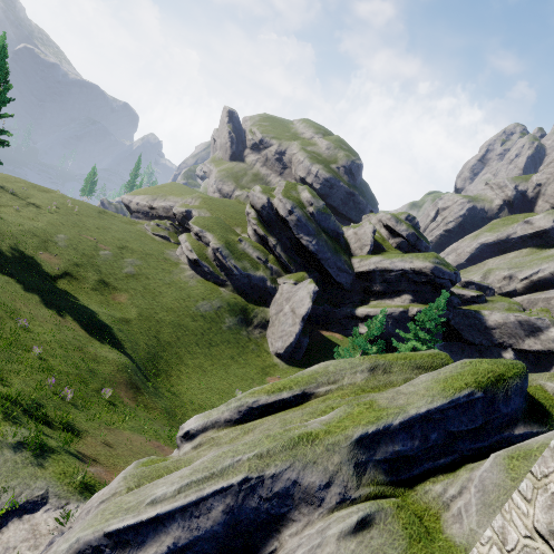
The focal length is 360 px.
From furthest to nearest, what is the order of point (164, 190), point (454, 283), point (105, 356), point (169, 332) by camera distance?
point (164, 190), point (454, 283), point (169, 332), point (105, 356)

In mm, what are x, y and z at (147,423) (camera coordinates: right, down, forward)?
(-7249, 8067, 20034)

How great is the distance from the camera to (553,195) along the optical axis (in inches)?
2892

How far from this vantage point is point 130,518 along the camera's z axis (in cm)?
642

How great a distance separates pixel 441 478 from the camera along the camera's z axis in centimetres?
684

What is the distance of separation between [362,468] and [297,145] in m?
73.4

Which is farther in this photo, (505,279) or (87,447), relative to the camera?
(505,279)

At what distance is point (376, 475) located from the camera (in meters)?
6.67

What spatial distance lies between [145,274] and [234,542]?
36.6 meters

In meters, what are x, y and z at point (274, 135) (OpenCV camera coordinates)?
(-0.62, -31.30, 76.69)

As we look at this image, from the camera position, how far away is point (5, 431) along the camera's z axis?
1113cm

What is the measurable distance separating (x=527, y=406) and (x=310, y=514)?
5003mm

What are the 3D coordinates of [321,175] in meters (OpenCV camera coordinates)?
(8.28, -19.32, 66.80)

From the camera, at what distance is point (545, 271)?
51.1 meters

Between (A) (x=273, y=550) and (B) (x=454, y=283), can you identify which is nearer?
(A) (x=273, y=550)

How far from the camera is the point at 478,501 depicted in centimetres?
621

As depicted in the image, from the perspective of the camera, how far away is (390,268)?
143ft

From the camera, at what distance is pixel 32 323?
74.6ft

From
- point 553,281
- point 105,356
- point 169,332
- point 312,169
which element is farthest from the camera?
point 312,169

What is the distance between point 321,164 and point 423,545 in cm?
6864

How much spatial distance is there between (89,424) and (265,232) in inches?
1405

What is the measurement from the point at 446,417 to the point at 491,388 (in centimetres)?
117

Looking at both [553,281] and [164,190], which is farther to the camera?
[164,190]
